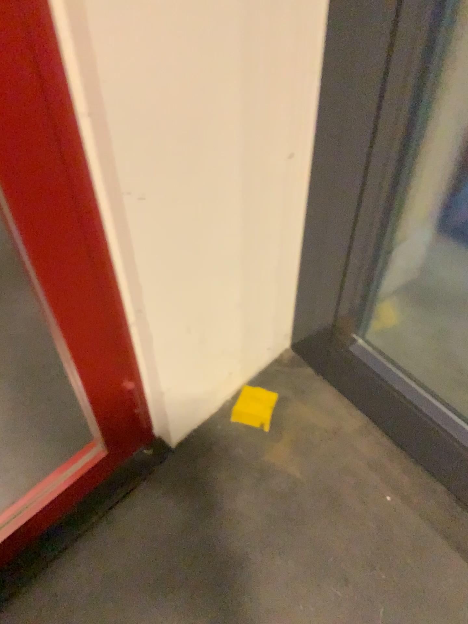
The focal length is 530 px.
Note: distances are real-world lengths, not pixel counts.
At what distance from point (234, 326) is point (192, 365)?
0.14 m

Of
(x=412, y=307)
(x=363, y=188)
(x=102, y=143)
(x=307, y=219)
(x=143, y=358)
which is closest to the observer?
(x=102, y=143)

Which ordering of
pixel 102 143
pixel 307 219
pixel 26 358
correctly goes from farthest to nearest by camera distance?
1. pixel 26 358
2. pixel 307 219
3. pixel 102 143

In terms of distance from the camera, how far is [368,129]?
96cm

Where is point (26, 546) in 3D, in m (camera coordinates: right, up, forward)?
(-0.47, -0.54, 1.19)

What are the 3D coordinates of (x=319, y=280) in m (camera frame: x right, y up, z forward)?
(0.22, 0.06, 1.31)

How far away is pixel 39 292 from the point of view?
35.1 inches

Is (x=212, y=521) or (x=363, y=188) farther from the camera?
(x=212, y=521)

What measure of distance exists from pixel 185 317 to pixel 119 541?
0.56 metres

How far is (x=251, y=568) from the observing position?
117 centimetres

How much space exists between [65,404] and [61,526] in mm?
338

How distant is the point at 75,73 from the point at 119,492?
979 millimetres

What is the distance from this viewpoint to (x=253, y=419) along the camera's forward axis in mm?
1408

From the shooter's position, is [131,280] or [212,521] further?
[212,521]

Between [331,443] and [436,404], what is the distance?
0.94 ft

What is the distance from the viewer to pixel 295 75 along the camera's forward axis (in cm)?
94

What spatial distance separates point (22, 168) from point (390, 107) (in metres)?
0.60

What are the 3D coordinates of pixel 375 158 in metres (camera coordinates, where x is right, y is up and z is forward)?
(0.26, 0.27, 0.97)

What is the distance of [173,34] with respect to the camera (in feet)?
2.32

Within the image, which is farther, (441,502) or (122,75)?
(441,502)

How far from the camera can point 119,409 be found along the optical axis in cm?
120

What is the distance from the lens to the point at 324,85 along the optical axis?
0.98 m

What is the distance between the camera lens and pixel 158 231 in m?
0.90
